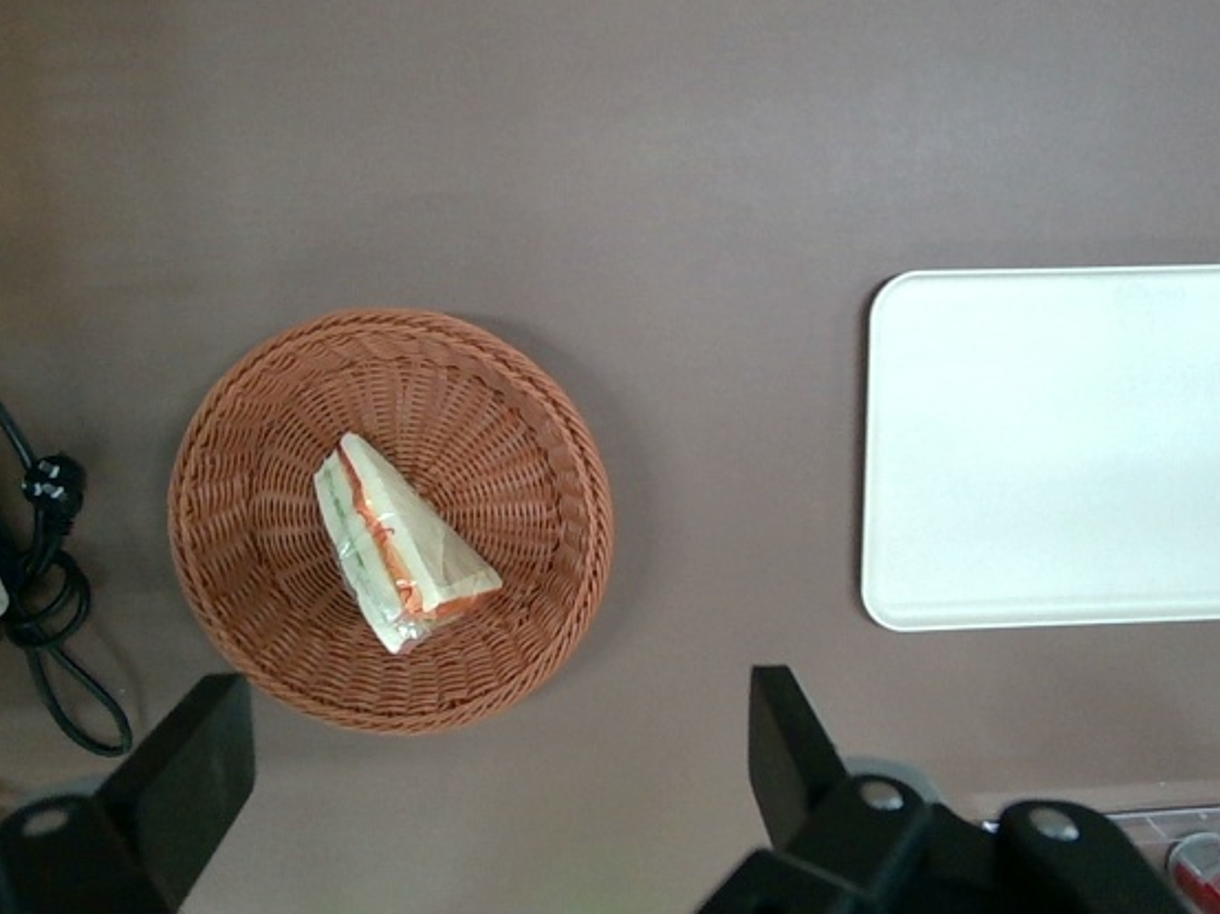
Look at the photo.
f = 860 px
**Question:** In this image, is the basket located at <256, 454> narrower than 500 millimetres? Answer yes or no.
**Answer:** yes

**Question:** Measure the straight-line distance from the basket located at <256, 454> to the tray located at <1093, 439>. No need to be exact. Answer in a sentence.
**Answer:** Taking depth into account, the basket located at <256, 454> and the tray located at <1093, 439> are 599 millimetres apart.

